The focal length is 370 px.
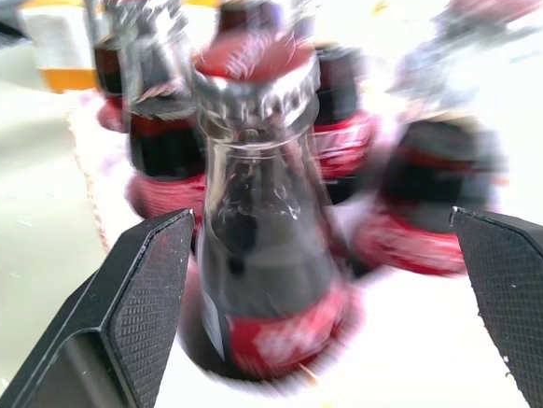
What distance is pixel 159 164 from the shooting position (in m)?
0.166

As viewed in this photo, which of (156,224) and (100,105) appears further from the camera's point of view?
(100,105)

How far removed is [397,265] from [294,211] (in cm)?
6.3

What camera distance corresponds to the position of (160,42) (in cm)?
14.4

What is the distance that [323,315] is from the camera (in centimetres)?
12.0

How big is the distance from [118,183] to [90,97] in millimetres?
106

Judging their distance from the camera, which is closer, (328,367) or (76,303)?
(76,303)

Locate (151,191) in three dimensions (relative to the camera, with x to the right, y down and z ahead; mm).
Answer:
(-57, -6, 174)

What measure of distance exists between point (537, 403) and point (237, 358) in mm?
82

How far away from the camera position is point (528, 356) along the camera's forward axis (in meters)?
0.072

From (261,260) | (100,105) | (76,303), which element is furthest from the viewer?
(100,105)

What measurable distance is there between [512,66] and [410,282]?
3.04 inches

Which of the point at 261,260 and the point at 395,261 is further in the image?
the point at 395,261

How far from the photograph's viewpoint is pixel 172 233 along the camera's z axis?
0.286 feet

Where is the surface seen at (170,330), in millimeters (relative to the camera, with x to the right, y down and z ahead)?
(-23, 28, 82)

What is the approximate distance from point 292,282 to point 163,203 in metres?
0.089

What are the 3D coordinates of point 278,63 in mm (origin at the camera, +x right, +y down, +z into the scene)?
(2, -33, 86)

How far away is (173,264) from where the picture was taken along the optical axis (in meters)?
0.086

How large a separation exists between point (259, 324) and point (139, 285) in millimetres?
58

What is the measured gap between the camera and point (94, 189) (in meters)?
0.187

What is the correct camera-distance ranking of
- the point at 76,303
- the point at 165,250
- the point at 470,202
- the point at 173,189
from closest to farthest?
the point at 76,303, the point at 165,250, the point at 470,202, the point at 173,189

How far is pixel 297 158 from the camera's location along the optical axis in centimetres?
10.0

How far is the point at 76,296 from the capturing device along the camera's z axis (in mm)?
62
